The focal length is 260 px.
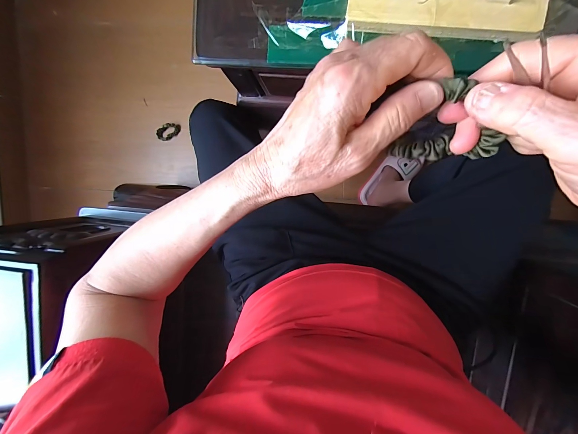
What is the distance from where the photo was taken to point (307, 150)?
0.154 m

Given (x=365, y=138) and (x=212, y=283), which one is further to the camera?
(x=212, y=283)

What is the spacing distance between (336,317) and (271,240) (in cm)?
15.9

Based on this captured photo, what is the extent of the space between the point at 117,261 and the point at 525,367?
2.005 feet

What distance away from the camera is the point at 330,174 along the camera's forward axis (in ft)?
0.533

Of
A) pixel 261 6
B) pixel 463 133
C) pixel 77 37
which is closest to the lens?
pixel 463 133

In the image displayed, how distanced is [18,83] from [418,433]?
1389mm

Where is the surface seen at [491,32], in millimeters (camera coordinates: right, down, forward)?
(201, -183, 259)

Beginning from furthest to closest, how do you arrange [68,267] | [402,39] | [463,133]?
[68,267] → [463,133] → [402,39]

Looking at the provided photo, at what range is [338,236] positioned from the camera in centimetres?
41.9

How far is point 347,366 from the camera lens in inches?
8.52

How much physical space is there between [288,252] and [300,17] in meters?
0.300

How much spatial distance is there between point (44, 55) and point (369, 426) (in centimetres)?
138.9

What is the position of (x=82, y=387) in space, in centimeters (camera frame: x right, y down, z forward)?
(-12.7, 10.5, 16.0)

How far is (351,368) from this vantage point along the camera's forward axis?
215 millimetres

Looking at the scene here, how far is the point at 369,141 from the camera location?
152mm

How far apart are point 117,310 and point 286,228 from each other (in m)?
0.244

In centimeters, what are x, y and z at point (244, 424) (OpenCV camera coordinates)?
(-2.6, 12.3, 15.4)

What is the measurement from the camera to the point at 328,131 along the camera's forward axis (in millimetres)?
146

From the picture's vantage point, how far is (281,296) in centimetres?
34.1

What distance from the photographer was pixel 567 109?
11.7 centimetres

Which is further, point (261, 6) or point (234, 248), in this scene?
point (234, 248)

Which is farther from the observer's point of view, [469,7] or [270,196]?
[469,7]
